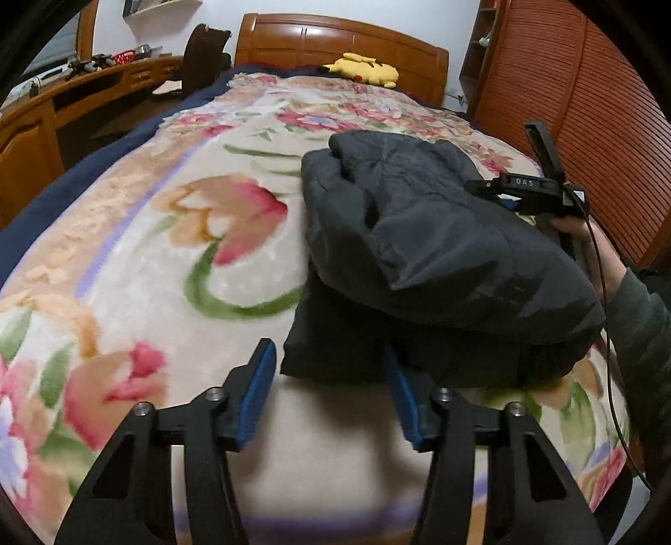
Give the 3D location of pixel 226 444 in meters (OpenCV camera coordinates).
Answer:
(-0.030, 0.047, 0.061)

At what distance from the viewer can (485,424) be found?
0.062 metres

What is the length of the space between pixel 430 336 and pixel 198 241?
0.621 feet

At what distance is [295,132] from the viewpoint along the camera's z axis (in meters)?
0.419

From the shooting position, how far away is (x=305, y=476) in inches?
3.94

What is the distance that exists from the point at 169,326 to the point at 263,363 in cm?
8.7

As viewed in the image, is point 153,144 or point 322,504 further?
point 153,144

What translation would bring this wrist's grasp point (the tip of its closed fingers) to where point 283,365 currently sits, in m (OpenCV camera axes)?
(-0.025, 0.009, 0.001)

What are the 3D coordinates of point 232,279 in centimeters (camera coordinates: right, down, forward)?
(-7.1, -0.2, 17.9)

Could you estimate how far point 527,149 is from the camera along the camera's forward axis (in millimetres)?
853

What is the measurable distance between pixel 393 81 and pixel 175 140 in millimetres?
1401

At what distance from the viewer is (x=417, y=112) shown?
1.015 meters

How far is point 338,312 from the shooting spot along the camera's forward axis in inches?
4.94

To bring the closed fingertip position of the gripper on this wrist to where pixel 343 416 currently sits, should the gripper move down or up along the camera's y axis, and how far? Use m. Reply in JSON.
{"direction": "down", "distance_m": 0.037}

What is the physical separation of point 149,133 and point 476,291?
1.996 feet

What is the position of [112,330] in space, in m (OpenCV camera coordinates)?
(-0.147, 0.032, 0.126)

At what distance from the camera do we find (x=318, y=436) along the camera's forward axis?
11.6cm

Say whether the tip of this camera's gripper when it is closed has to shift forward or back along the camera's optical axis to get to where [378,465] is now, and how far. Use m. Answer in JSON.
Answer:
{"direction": "back", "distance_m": 0.022}

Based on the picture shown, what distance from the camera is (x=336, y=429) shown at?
0.121m

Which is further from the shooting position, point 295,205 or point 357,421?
point 295,205

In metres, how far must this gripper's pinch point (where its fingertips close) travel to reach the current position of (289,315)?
0.047

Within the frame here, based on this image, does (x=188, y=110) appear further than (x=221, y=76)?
No

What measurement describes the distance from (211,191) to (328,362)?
22.6cm

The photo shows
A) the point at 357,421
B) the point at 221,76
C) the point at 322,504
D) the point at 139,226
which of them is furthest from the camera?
the point at 221,76

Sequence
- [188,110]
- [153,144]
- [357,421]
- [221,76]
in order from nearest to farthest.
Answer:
[357,421] → [153,144] → [188,110] → [221,76]

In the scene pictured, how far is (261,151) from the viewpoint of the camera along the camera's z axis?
0.335 m

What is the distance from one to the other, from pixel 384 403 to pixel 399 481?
0.048 meters
